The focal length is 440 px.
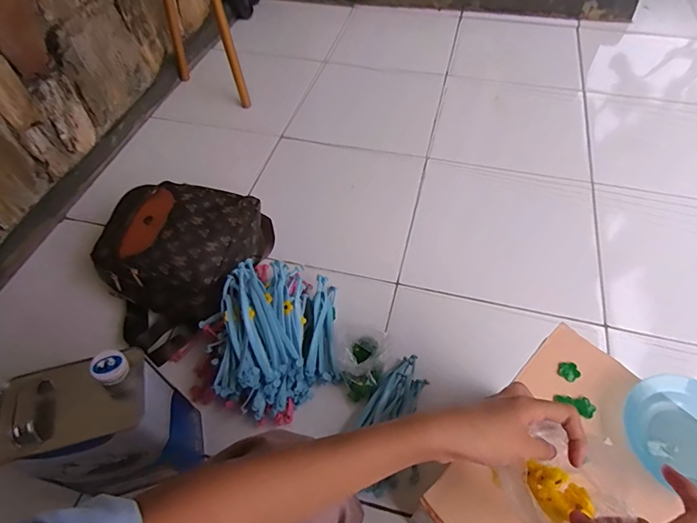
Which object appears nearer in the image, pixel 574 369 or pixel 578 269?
pixel 574 369

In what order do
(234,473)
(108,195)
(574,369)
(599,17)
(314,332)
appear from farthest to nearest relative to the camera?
1. (599,17)
2. (108,195)
3. (314,332)
4. (574,369)
5. (234,473)

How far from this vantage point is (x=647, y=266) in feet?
3.658

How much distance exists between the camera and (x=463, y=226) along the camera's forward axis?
38.05 inches

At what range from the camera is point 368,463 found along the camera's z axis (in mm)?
296

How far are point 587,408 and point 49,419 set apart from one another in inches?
24.71

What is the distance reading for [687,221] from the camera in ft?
3.422

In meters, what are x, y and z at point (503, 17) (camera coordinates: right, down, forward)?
(0.526, -0.830, 1.479)

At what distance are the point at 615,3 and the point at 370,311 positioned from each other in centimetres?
134.4

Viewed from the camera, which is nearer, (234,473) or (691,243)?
(234,473)

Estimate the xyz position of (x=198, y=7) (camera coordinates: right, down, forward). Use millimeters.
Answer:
(-459, -779, 1336)

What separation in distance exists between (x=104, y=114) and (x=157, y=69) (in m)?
0.232

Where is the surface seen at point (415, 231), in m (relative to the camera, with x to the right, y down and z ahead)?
(0.148, -0.067, 0.957)

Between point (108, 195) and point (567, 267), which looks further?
point (108, 195)

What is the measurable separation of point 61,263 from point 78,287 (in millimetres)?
61

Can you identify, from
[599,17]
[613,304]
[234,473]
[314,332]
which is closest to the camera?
[234,473]

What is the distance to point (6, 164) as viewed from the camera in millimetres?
863

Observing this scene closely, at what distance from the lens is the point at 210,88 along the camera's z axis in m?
1.274

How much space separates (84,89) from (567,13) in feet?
4.810

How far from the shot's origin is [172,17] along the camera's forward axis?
4.036 ft

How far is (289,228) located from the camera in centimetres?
94.7

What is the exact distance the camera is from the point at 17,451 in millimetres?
481

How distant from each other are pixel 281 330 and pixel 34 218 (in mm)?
624
